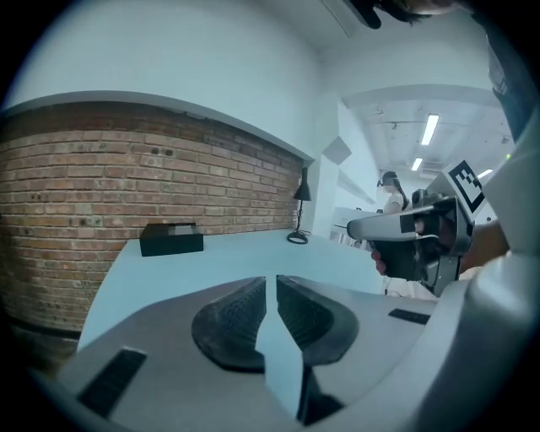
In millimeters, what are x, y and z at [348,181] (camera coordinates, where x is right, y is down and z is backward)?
(1256, -525, -1847)

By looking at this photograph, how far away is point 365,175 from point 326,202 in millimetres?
2055

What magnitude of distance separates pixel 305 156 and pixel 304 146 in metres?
0.102

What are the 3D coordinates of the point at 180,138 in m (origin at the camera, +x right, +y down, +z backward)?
(-0.471, -0.395, -0.528)

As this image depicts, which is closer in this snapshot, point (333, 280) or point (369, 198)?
point (333, 280)

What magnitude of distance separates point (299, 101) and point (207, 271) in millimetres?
1288

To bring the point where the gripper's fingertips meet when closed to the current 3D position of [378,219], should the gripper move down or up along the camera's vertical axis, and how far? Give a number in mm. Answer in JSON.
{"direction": "up", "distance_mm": 47}

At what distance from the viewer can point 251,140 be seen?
2.630 ft

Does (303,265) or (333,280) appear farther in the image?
(303,265)

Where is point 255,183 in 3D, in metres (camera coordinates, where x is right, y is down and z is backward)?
(-0.106, -0.218, -0.884)

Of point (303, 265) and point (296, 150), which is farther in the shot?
point (296, 150)

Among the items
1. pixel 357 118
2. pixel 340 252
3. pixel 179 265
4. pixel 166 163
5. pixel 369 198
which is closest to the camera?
pixel 179 265

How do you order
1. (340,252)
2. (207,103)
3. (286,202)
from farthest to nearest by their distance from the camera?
(286,202) → (340,252) → (207,103)

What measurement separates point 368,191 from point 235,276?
3.533m

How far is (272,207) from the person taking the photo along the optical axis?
3.361ft

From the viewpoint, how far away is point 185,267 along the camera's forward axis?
1.222 ft

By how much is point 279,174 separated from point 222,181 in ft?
1.590

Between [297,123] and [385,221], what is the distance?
1.043 m

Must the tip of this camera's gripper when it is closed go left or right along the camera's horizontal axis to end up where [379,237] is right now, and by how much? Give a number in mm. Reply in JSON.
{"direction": "right", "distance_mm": 112}

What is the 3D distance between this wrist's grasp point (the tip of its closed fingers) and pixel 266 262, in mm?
423

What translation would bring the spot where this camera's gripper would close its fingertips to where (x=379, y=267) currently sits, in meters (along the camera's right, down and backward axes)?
(0.136, 0.018, -0.021)

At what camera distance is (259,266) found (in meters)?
0.473

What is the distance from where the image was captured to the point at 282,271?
454 millimetres

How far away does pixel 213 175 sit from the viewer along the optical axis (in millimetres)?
686

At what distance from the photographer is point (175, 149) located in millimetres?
525

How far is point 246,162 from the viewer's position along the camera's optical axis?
31.97 inches

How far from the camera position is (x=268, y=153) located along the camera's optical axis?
0.911 m
